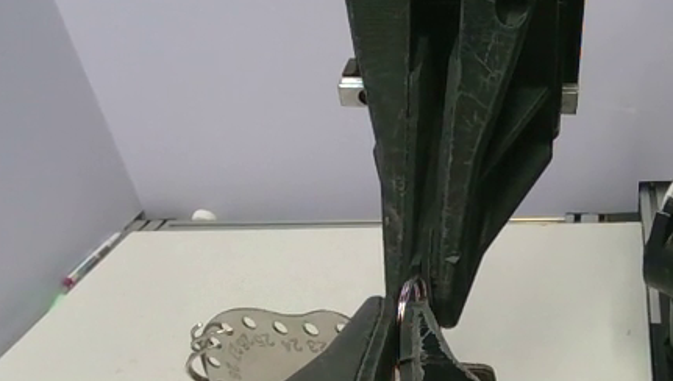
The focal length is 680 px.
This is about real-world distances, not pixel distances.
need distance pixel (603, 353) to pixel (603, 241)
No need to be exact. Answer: Around 7 inches.
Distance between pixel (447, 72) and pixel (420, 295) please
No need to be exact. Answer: Around 2 inches.
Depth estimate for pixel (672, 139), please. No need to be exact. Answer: Around 30 inches.
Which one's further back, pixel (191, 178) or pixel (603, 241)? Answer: Pixel (191, 178).
